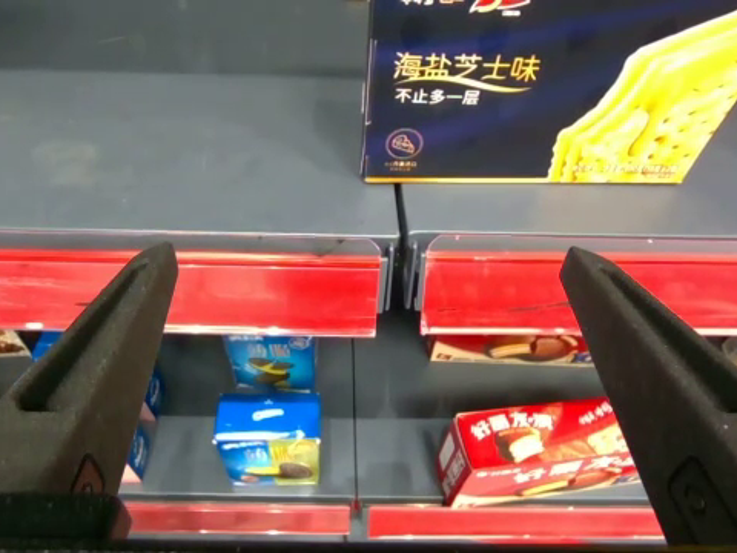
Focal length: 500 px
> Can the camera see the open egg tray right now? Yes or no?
No
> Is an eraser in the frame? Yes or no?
No
> How far away from the viewer does the surface at <232, 114> sit (cm)? Use a full sentence.
The distance from the camera to the surface at <232, 114> is 27.7 cm.
> Find a red shelf rail. Give the pixel, then the depth in cm.
<246, 292>, 22.3 cm
> Judging by depth only, is the surface at <673, 435> nearer to the viewer than the surface at <409, 105>? Yes or no?
Yes
